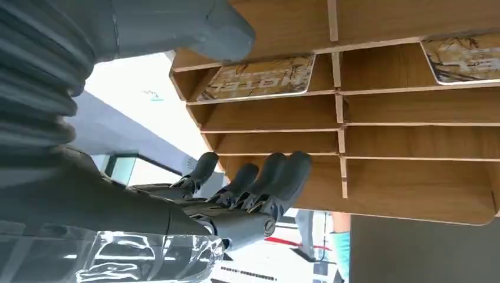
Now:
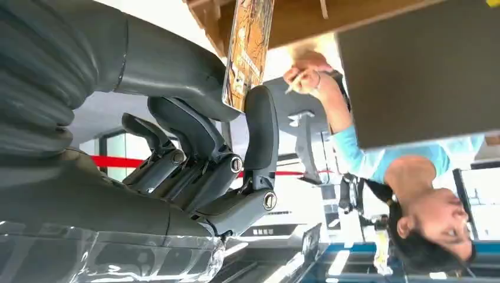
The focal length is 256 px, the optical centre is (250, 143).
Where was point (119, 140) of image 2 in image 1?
[128, 162]
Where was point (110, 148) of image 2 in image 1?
[117, 167]
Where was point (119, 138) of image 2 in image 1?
[129, 161]
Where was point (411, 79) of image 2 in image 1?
[415, 266]
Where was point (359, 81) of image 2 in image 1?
[363, 246]
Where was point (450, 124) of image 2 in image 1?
out of view
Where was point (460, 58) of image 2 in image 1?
[468, 261]
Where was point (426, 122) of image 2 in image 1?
out of view
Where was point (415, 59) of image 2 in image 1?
[423, 243]
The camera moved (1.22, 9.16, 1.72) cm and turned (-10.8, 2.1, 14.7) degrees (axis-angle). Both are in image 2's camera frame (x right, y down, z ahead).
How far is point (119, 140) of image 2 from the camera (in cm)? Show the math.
In image 1: (128, 162)
Lens distortion: small
With the camera's turn undone = (128, 162) rotated by (10.8, -2.1, -14.7) degrees = (120, 146)
Parallax in y = 146 - 140 = 6 px, too small to triangulate
Depth by eye ≈ 338.4 cm
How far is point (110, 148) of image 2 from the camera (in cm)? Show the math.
In image 1: (117, 167)
Lens distortion: small
With the camera's turn undone = (117, 167) rotated by (10.8, -2.1, -14.7) degrees = (111, 154)
Parallax in y = 154 - 148 = 6 px, too small to triangulate
Depth by eye ≈ 349.8 cm
